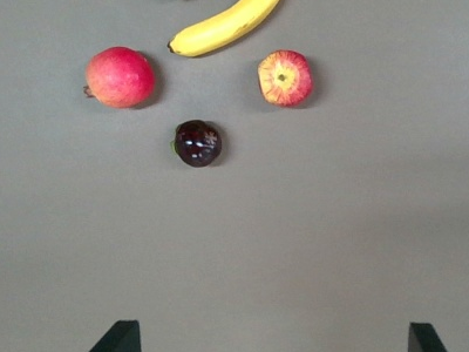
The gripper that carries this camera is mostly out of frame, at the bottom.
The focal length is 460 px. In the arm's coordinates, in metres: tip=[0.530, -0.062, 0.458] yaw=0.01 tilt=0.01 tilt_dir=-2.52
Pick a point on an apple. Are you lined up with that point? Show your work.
Apple: pixel (284, 74)
Going straight down, the gripper lands at: (299, 186)
Offset right in the image ≈ -0.014 m
Offset up in the image ≈ 0.144 m
Image right, in the arm's axes = (cos(yaw), sin(yaw)) = (cos(0.01), sin(0.01)) = (1.000, 0.010)
Image up, in the arm's axes = (-sin(yaw), cos(yaw)) = (-0.010, 1.000)
Move = offset right · image right + offset up · image up = -0.014 · (1.000, 0.010) + 0.144 · (-0.010, 1.000) = (-0.015, 0.144) m
Target = tip + move = (0.530, -0.062) + (-0.015, 0.144) = (0.515, 0.082) m
Distance to move = √((-0.015)² + 0.144²) = 0.145 m
Lined up (within 0.02 m)? 0.145 ≥ 0.02, so no
